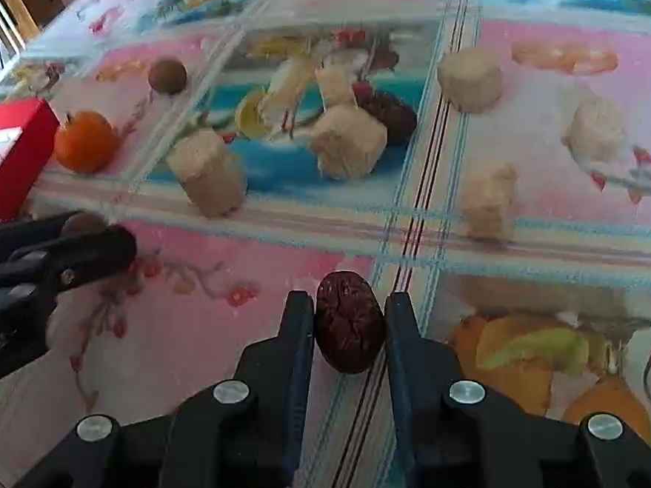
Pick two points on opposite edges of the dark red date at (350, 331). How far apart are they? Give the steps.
Actual size ≈ 2.9 cm
Opposite edges: (350, 271), (350, 374)
Size in the image = 374 - 271 = 103 px
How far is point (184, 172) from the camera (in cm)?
16.5
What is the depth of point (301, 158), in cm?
19.0
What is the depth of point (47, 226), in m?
0.15
